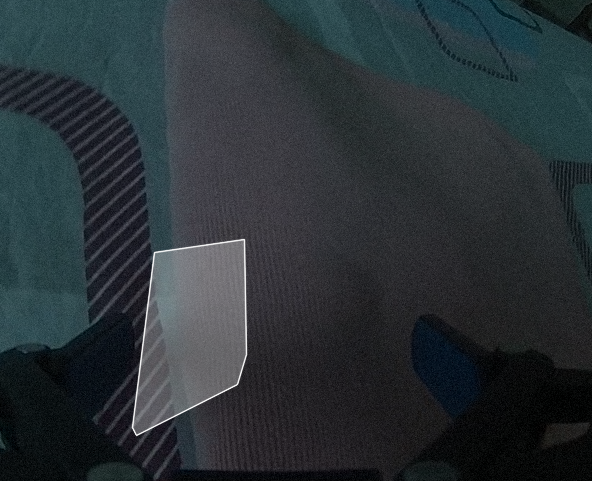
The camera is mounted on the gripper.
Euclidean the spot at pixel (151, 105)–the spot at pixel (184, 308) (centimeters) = 9.5
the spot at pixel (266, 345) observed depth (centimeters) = 16.5
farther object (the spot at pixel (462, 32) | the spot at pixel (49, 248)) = spot at pixel (462, 32)
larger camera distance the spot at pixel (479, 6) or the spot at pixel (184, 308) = spot at pixel (479, 6)
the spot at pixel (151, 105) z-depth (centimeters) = 21.8
